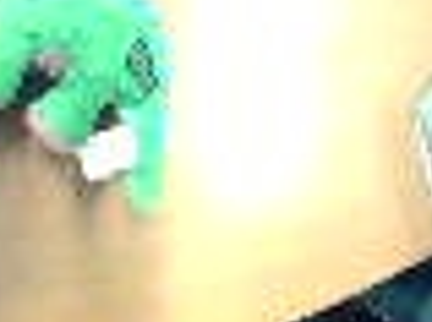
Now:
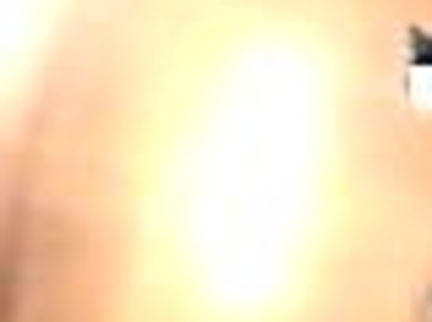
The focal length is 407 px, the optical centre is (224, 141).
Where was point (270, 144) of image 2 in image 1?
out of view
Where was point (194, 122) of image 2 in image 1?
out of view
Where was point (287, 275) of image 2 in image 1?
[224, 69]
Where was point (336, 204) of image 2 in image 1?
out of view
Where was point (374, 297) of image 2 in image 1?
[363, 106]
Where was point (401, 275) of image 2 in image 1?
[398, 80]
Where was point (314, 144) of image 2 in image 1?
out of view
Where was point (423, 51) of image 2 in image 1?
out of view
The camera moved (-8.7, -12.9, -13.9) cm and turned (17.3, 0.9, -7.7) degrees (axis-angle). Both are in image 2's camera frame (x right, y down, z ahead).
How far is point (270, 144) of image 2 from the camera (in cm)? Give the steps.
Same point in image 1: out of view, so can't triangulate
Depth by eye ≈ 51.7 cm
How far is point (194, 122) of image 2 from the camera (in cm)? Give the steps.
Same point in image 1: out of view, so can't triangulate
Depth by eye ≈ 45.7 cm
